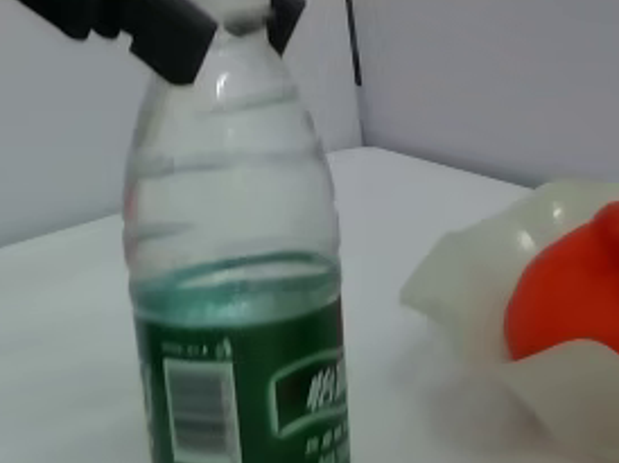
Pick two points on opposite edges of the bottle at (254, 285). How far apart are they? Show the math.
Physical size ~ 5.9 cm
Opposite edges: (132, 292), (340, 281)
Apparent size = sqrt((340 - 132)**2 + (292 - 281)**2) = 208 px
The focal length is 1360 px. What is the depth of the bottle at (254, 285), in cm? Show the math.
Distance from the camera = focal length * physical size / apparent size = 1360 * 5.9 / 208 = 38.6 cm
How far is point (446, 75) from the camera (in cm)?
85.8
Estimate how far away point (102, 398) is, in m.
0.631
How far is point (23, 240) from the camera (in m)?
0.921
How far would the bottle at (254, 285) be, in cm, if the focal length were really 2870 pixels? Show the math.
Distance from the camera = focal length * physical size / apparent size = 2870 * 5.9 / 208 = 81.4 cm
